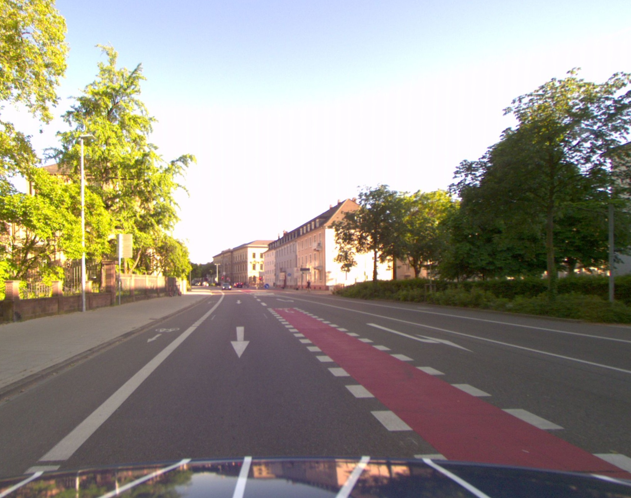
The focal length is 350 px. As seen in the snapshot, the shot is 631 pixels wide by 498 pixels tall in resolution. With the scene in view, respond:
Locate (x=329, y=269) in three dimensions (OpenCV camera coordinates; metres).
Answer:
(1.80, 3.68, 61.96)

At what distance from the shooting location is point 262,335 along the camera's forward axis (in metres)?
10.3

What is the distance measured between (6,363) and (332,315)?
1252cm

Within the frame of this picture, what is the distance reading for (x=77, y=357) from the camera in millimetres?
6569

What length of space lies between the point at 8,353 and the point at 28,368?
5.88ft

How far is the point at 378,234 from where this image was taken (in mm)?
33733

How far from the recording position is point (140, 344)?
852 centimetres

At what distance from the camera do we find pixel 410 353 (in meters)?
8.04

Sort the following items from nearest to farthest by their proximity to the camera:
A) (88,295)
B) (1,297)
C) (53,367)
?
(53,367), (1,297), (88,295)

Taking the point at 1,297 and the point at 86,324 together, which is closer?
the point at 86,324

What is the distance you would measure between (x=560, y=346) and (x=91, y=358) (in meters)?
11.0

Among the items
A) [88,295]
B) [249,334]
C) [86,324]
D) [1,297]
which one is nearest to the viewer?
[249,334]

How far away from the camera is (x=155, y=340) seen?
9.16 metres

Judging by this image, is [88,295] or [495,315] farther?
[495,315]

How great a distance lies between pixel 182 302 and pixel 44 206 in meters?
13.4

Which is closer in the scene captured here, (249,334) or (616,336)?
(249,334)

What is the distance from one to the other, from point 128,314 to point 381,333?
1161 centimetres

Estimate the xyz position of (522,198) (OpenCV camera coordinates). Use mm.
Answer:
(8370, -2010, 16955)

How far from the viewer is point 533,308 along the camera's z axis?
17270 mm

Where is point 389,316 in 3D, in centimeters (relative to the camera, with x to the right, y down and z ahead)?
(308, 306, 1635)

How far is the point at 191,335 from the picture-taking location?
1026 cm

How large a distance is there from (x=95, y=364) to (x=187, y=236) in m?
32.5

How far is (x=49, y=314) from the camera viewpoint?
1238 centimetres
